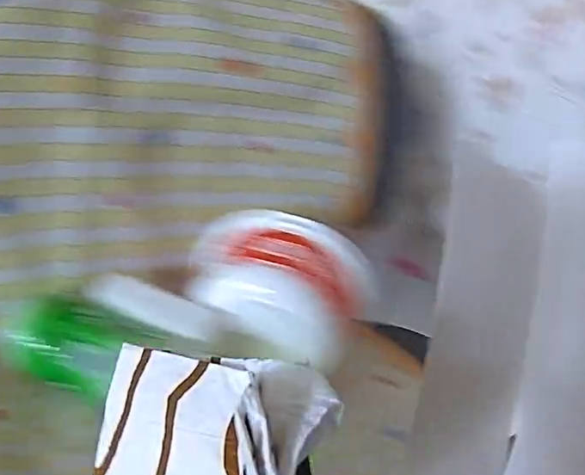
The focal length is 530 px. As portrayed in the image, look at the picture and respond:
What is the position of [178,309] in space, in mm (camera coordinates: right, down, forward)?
(-84, 52, 380)

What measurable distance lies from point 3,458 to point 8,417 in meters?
0.05

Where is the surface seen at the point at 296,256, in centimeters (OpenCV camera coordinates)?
(0.3, 1.4, 39.5)

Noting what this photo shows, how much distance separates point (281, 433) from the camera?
11.1cm

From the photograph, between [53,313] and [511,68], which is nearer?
[53,313]

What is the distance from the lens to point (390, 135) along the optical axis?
1.898 feet

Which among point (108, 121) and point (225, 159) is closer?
point (108, 121)

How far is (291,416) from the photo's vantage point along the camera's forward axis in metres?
0.12

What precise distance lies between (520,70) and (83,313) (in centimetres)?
66.5

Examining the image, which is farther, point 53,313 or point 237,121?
point 237,121

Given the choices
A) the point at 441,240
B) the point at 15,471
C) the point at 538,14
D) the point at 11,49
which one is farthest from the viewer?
the point at 441,240

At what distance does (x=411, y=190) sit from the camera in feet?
2.81

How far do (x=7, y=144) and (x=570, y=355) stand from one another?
38.5 cm

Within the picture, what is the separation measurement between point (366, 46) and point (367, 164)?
13.2 cm

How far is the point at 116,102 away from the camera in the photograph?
0.41 m

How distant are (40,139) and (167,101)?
0.12 metres

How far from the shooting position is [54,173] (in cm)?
38.4

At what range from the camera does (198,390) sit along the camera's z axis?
124 mm

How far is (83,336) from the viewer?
344mm

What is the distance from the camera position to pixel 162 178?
0.45 metres

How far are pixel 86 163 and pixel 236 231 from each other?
0.13m

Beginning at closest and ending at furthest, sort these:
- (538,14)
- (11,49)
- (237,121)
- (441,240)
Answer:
(11,49) → (237,121) → (538,14) → (441,240)

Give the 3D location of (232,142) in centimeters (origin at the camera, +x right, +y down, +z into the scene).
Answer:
(-5.4, -8.8, 48.2)
